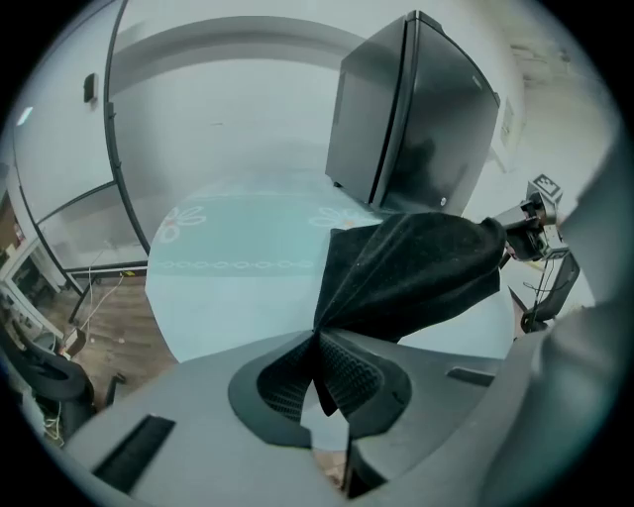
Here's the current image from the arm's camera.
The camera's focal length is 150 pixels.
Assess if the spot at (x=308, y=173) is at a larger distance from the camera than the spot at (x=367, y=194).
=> Yes.
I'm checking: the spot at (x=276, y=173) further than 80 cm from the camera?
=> No.
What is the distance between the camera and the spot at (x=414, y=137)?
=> Approximately 21.1 cm.
